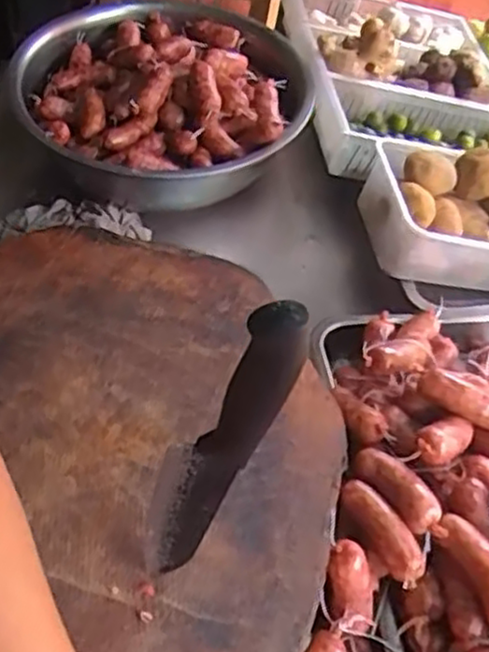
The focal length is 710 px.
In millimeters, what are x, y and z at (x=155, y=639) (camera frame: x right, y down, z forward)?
(-61, 204, 494)

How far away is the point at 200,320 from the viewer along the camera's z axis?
65.6cm

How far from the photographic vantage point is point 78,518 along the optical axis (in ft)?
1.747

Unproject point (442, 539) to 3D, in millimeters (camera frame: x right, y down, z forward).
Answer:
(141, 153, 566)

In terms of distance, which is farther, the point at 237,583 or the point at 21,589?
the point at 237,583

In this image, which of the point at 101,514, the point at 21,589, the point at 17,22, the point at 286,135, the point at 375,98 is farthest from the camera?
the point at 17,22

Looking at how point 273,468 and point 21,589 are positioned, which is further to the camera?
point 273,468

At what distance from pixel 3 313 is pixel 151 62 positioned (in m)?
0.368

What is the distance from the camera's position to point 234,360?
63.9 centimetres

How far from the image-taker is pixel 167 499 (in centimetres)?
44.1

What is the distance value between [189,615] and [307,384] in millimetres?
207

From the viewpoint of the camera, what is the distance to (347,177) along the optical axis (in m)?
0.867

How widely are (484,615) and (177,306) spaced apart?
0.331 meters

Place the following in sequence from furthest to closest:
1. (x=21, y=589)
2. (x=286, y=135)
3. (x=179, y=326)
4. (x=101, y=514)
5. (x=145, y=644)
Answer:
(x=286, y=135) > (x=179, y=326) > (x=101, y=514) > (x=145, y=644) > (x=21, y=589)

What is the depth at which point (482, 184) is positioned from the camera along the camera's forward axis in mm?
801

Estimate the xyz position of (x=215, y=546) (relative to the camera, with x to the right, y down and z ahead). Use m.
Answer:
(-0.023, 0.157, 0.538)

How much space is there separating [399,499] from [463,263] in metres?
0.293

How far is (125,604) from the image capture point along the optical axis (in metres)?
0.504

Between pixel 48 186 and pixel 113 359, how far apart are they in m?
0.354

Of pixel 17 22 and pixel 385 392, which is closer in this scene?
pixel 385 392

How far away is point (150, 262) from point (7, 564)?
37.8cm

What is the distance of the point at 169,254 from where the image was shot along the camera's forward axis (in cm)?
69.7

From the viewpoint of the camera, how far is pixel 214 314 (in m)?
0.669
